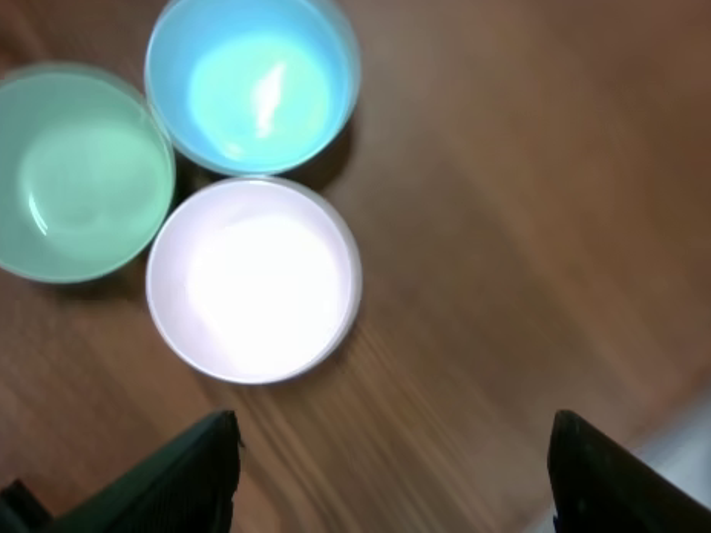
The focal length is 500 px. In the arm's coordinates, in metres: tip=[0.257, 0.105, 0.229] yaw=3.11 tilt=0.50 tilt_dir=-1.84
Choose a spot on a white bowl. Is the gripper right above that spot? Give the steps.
White bowl: at (255, 281)
Where the gripper would land: (351, 324)
Gap right in the picture ≈ -0.063 m
Gap up in the picture ≈ 0.025 m
Picture right, in the arm's axes = (cos(yaw), sin(yaw)) = (cos(3.11), sin(3.11)) = (-1.000, 0.032)
Picture up, in the arm's axes = (-sin(yaw), cos(yaw)) = (-0.032, -1.000)
Move = gap right × picture right + gap up × picture up = -0.063 × (-1.000, 0.032) + 0.025 × (-0.032, -1.000) = (0.062, -0.027) m
New position = tip + move = (0.257, 0.105) + (0.062, -0.027) = (0.319, 0.078) m
Distance to move = √(0.062² + (-0.027)²) = 0.068 m
Lined up (within 0.02 m)? 0.068 ≥ 0.02, so no
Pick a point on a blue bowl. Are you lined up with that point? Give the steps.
Blue bowl: at (255, 77)
Where the gripper would land: (351, 324)
Gap right in the picture ≈ -0.065 m
Gap up in the picture ≈ 0.162 m
Picture right, in the arm's axes = (cos(yaw), sin(yaw)) = (cos(3.11), sin(3.11)) = (-1.000, 0.032)
Picture up, in the arm's axes = (-sin(yaw), cos(yaw)) = (-0.032, -1.000)
Move = gap right × picture right + gap up × picture up = -0.065 × (-1.000, 0.032) + 0.162 × (-0.032, -1.000) = (0.060, -0.164) m
New position = tip + move = (0.257, 0.105) + (0.060, -0.164) = (0.317, -0.059) m
Distance to move = √(0.060² + (-0.164)²) = 0.175 m
Lined up (within 0.02 m)? 0.175 ≥ 0.02, so no
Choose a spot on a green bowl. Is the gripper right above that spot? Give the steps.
Green bowl: at (57, 172)
Where the gripper would land: (351, 324)
Gap right in the picture ≈ -0.188 m
Gap up in the picture ≈ 0.094 m
Picture right, in the arm's axes = (cos(yaw), sin(yaw)) = (cos(3.11), sin(3.11)) = (-1.000, 0.032)
Picture up, in the arm's axes = (-sin(yaw), cos(yaw)) = (-0.032, -1.000)
Move = gap right × picture right + gap up × picture up = -0.188 × (-1.000, 0.032) + 0.094 × (-0.032, -1.000) = (0.185, -0.100) m
New position = tip + move = (0.257, 0.105) + (0.185, -0.100) = (0.442, 0.005) m
Distance to move = √(0.185² + (-0.100)²) = 0.210 m
Lined up (within 0.02 m)? 0.210 ≥ 0.02, so no
